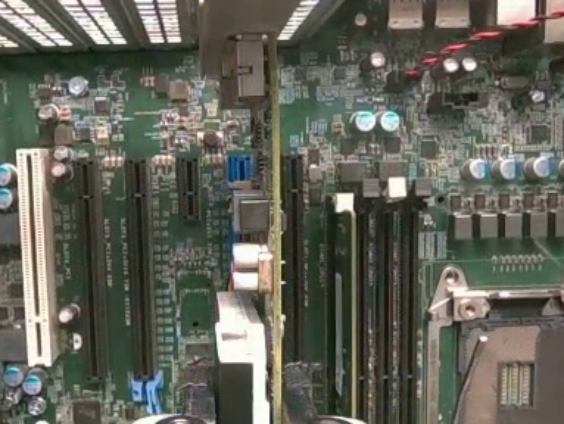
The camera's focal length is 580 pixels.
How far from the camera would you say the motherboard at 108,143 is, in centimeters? 22.7 centimeters
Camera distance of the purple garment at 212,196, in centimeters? I can't see the purple garment here.
